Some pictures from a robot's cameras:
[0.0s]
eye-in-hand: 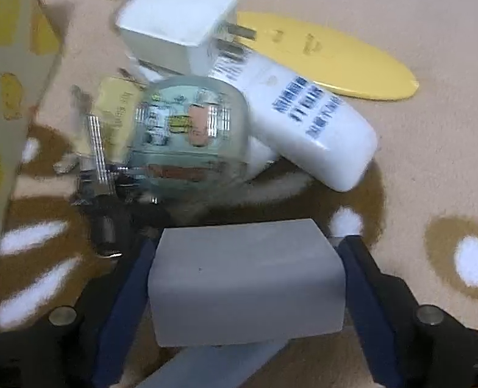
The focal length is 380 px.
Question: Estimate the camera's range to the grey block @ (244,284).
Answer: 109 mm.

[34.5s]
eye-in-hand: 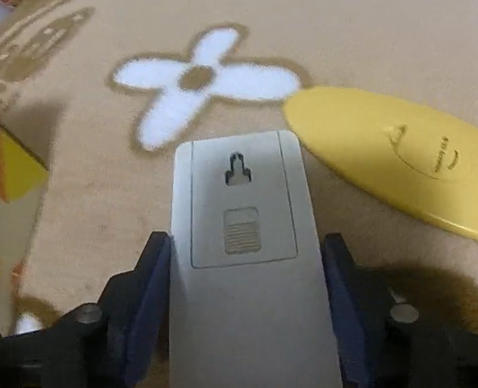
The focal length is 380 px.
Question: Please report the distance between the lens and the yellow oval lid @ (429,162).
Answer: 138 mm.

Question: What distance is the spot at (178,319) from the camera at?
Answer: 110 mm.

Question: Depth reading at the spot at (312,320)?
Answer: 105 mm.

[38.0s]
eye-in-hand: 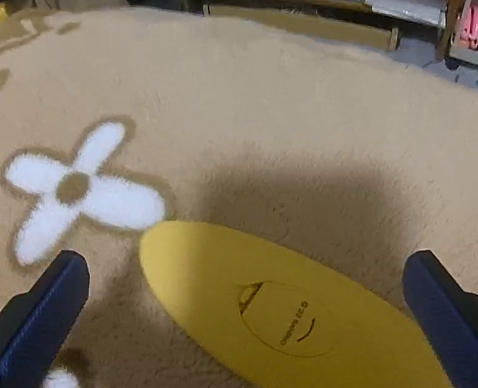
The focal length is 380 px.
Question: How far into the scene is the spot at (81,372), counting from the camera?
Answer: 137 mm.

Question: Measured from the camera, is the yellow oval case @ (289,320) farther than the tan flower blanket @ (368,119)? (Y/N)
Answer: N.

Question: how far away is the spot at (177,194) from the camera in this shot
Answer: 178 mm.

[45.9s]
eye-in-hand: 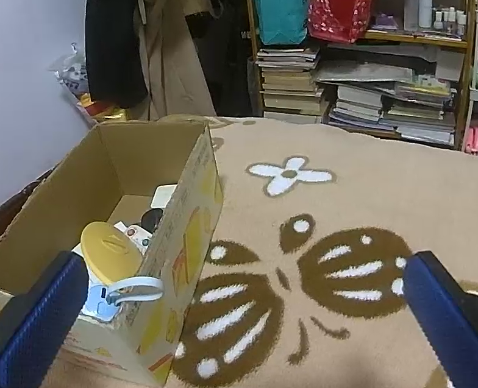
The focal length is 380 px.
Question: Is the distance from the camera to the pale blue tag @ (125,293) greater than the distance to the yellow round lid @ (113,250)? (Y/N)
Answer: N.

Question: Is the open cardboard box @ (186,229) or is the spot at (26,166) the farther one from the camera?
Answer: The spot at (26,166).

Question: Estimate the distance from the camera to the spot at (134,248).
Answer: 331 mm.

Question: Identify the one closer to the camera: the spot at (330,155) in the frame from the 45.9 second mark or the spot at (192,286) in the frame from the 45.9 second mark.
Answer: The spot at (192,286) in the frame from the 45.9 second mark.

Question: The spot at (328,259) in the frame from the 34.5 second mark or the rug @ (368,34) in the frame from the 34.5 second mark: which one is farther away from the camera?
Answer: The rug @ (368,34) in the frame from the 34.5 second mark.

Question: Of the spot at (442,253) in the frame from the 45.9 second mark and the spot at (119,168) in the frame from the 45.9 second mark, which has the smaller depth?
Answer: The spot at (442,253) in the frame from the 45.9 second mark.

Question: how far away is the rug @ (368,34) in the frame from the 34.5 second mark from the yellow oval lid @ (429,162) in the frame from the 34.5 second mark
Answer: 95 mm.

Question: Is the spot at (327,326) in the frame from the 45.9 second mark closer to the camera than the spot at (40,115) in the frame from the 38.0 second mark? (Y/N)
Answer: N.

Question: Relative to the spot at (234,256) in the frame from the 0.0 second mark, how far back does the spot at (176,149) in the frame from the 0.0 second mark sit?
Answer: 46 mm.

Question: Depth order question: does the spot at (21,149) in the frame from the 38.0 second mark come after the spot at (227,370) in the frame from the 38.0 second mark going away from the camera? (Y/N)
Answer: Y.

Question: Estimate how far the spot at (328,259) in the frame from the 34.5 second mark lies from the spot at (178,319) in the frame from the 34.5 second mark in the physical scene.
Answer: 49 mm.

